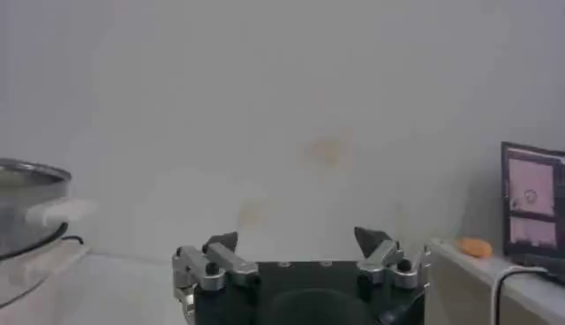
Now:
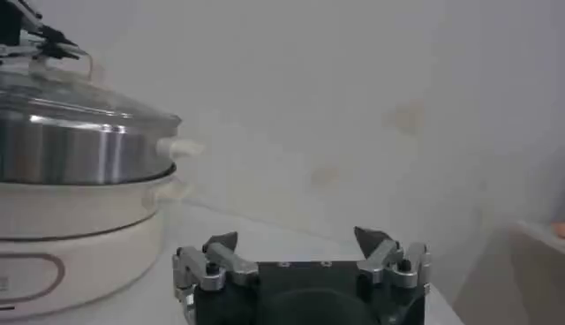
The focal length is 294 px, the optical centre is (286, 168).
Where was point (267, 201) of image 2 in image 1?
[191, 245]
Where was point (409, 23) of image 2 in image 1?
[314, 63]
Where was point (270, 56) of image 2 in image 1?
[183, 98]
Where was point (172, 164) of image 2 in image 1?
[61, 226]
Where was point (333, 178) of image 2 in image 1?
[257, 215]
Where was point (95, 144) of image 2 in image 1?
out of view
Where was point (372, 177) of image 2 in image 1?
[295, 210]
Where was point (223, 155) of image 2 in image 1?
[141, 201]
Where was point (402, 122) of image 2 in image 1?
[317, 155]
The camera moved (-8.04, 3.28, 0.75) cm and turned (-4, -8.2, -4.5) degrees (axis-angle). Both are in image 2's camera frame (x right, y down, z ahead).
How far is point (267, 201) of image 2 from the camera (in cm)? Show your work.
In image 1: (191, 245)
Lens distortion: small
With the camera's turn undone = (191, 245) rotated by (4, 8.2, 4.5) degrees = (232, 215)
Disparity in x = 232 - 267 = -35 px
Pixels from centre = 232 - 286 = -54 px
Depth = (focal length * move right - pixels from centre * move ahead) / disparity = (294 * (-8.04) - (-54) * 0.75) / (-35) = (-2363.76 - (-40.5)) / (-35) = -2323.26 / (-35) = 66.4 cm
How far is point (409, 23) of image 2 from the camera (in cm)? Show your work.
In image 1: (314, 63)
Lens distortion: small
With the camera's turn undone = (314, 63) rotated by (4, 8.2, 4.5) degrees = (368, 40)
Disparity in x = 368 - 409 = -41 px
Pixels from centre = 368 - 286 = 82 px
Depth = (focal length * move right - pixels from centre * move ahead) / disparity = (294 * (-8.04) - 82 * 0.75) / (-41) = (-2363.76 - 61.5) / (-41) = -2425.26 / (-41) = 59.2 cm
